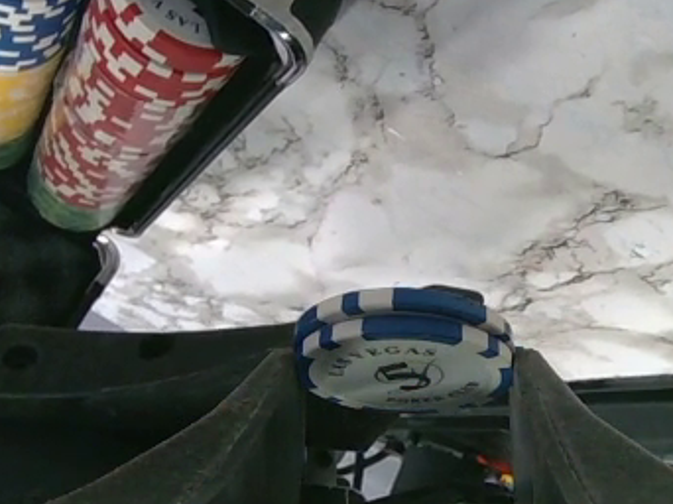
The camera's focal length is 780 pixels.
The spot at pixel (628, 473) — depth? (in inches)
3.2 in, roughly.
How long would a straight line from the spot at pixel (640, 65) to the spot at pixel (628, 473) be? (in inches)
That's roughly 5.5 in.
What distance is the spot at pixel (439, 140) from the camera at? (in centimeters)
25.7 cm.
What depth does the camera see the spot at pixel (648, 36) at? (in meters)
Looks like 0.181 m.
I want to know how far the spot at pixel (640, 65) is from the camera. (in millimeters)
Its depth is about 190 mm.
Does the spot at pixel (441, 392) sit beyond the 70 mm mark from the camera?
Yes.
